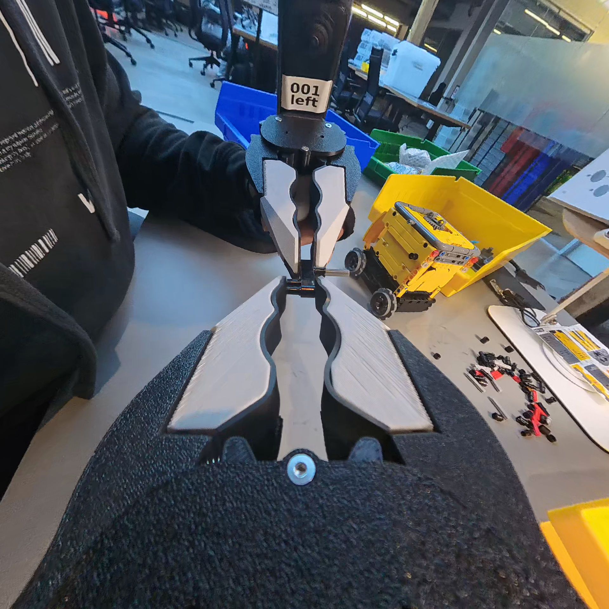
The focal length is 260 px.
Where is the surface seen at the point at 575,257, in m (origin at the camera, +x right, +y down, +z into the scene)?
(3.255, -0.561, 3.065)

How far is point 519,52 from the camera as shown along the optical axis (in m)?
3.930

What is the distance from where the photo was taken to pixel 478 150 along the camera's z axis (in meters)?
4.500

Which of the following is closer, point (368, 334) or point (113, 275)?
point (368, 334)

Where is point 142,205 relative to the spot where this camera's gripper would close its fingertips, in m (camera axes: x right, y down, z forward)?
(-0.200, -0.108, 0.162)

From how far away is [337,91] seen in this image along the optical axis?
3.430 meters

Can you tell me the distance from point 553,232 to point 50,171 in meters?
5.132

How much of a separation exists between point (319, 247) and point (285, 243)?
2.3cm

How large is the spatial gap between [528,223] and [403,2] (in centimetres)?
690.1

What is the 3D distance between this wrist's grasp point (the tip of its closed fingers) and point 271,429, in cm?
12.5

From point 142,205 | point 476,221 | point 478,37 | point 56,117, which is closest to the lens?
point 56,117

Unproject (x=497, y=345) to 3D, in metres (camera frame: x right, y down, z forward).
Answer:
(0.276, 0.059, 0.366)

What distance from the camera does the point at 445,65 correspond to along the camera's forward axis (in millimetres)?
4802

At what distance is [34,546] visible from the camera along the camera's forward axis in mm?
131

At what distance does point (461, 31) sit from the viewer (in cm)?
459.2

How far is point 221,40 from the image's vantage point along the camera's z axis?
3.296m

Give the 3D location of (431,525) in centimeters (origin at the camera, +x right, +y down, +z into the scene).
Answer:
(2.2, 3.8, 4.4)

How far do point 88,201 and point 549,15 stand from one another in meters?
6.594

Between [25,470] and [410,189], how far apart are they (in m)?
0.589

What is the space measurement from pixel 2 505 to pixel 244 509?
0.190 metres

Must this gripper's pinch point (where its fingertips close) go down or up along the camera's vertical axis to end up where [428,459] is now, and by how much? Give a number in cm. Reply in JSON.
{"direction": "down", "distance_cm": 4.9}

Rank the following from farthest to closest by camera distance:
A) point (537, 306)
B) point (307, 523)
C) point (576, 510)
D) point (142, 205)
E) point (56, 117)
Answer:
point (537, 306) > point (142, 205) > point (576, 510) > point (56, 117) > point (307, 523)

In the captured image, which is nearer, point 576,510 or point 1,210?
point 1,210

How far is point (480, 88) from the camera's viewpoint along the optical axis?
4445mm

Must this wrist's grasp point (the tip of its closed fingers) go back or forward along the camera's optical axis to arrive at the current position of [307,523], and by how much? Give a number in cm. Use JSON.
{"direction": "back", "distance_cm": 10.8}

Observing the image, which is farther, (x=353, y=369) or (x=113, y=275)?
(x=113, y=275)

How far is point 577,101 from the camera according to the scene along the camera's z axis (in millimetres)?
3264
